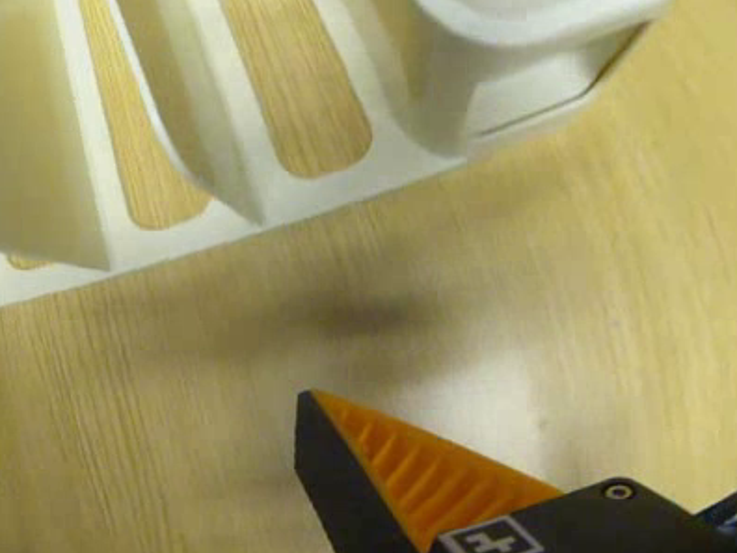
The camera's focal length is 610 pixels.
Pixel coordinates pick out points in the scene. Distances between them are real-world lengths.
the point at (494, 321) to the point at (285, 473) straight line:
0.14 m
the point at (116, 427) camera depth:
0.30 m
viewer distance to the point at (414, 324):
0.30 m
